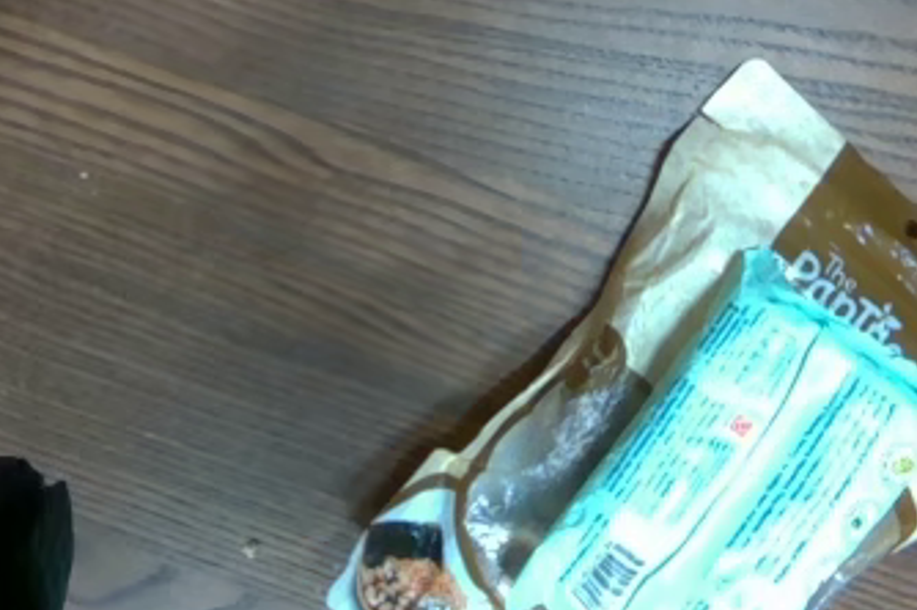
- Along the approach axis, how far is the barcode ahead of the jaws in centimetres?
- 11.0 centimeters
- Relative to the claw's center line in the wrist camera, how far up or down is the barcode in centimetres?
- 13.9 centimeters down
- Is the gripper currently to the right of the barcode, so that it must move left? Write 1 for yes and 0 for no.
- 0
